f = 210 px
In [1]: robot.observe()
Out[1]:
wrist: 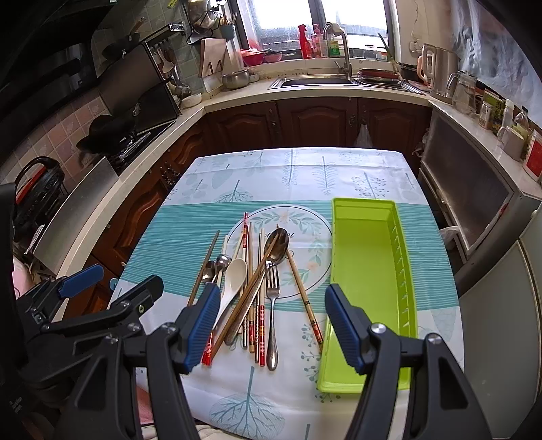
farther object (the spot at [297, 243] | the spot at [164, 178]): the spot at [164, 178]
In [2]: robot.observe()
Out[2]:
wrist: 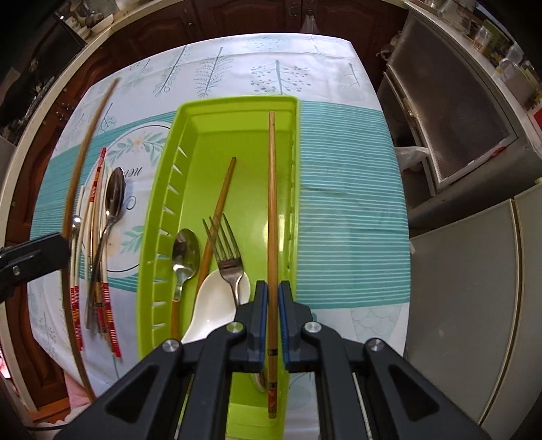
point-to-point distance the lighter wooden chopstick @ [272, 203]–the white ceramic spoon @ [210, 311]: 4.1 inches
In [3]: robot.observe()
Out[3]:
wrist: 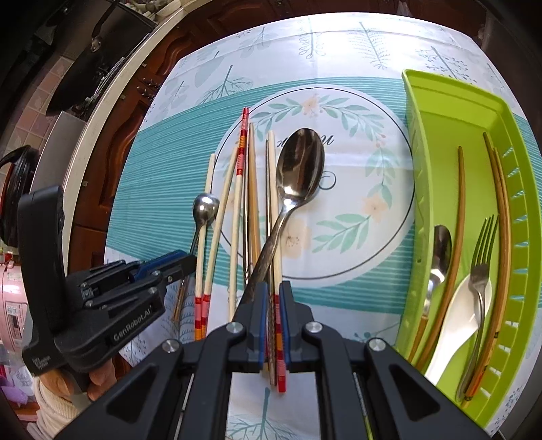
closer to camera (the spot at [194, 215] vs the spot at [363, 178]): the spot at [363, 178]
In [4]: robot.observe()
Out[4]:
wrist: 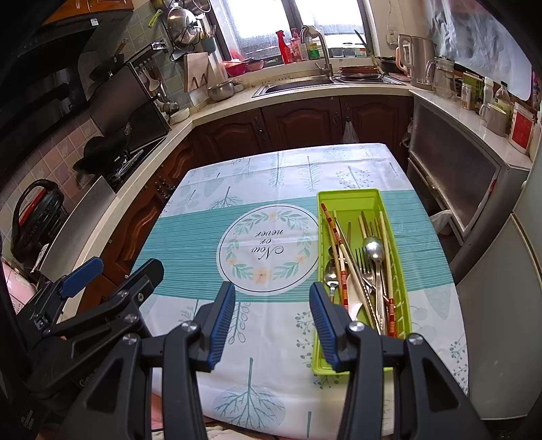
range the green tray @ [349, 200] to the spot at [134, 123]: 41.0 inches
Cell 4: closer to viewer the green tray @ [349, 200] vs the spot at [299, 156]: the green tray @ [349, 200]
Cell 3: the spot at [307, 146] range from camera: 5.8 inches
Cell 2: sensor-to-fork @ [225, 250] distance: 6.9 inches
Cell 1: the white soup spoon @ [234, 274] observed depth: 13.1 inches
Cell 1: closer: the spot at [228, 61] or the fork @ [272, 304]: the fork @ [272, 304]
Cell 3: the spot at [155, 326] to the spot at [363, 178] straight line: 10.9 inches
